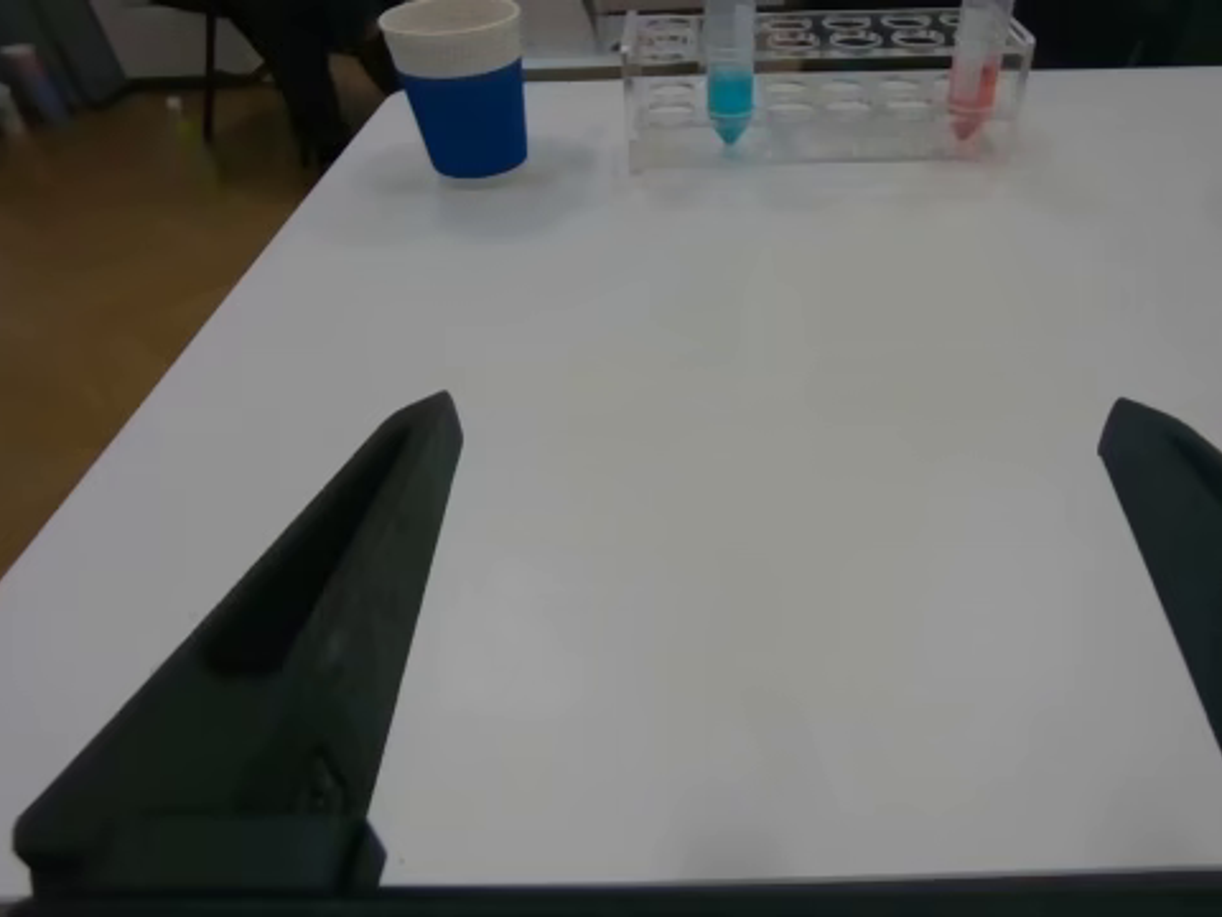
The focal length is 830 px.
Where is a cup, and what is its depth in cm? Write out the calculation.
Location: (467, 103)
Endpoints: (406, 91), (520, 86)
Span in the image = sqrt((520 - 406)^2 + (91 - 86)^2) = 114 px
Real span ≈ 6.3 cm
Depth = focal length * real span / span in the image = 830 * 6.3 / 114 = 45.9 cm
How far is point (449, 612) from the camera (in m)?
0.273
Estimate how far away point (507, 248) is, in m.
0.443
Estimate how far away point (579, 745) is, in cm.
23.9
